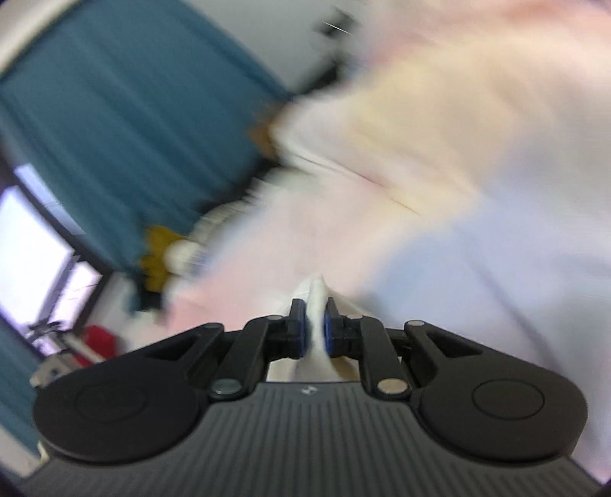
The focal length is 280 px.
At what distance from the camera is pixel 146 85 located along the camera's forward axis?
1.305 metres

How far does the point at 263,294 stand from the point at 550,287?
0.273 meters

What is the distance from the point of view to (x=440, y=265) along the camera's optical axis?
0.187 meters

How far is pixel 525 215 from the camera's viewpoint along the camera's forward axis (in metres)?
0.146

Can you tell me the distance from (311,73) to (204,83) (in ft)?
2.184

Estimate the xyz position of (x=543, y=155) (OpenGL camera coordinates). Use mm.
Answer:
(152, 55, -133)

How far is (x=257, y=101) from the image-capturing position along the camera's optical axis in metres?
1.672

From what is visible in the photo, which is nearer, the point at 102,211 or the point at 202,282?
the point at 202,282

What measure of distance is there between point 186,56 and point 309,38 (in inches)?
31.83

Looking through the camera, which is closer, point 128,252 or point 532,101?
point 532,101

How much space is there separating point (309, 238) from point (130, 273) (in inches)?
51.59

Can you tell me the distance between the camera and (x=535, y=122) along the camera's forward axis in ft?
0.431

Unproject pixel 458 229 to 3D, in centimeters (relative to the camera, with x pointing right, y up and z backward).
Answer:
(11.0, 0.7, -19.2)

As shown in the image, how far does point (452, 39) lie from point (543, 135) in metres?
0.114

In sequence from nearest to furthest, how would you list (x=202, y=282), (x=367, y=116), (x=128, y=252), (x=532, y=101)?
(x=532, y=101)
(x=367, y=116)
(x=202, y=282)
(x=128, y=252)

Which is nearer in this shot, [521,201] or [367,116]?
[521,201]

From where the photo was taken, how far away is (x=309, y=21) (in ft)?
3.727

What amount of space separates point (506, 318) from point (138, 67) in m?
1.966

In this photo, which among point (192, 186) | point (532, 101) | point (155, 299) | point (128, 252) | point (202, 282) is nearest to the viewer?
point (532, 101)

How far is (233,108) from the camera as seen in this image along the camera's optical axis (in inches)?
62.82

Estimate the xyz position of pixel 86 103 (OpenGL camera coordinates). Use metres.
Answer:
(-1.325, 0.803, -1.125)

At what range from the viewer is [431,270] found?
18.9 cm

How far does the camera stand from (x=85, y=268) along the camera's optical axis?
4.492 feet
